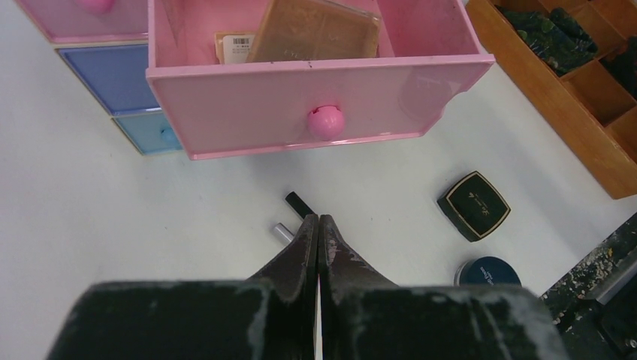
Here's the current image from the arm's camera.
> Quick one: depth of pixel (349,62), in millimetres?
136
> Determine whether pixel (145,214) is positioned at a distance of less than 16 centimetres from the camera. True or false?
false
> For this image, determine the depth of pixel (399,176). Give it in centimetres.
38.8
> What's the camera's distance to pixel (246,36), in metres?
0.203
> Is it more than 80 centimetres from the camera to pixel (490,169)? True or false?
false
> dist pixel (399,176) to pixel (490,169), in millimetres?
126
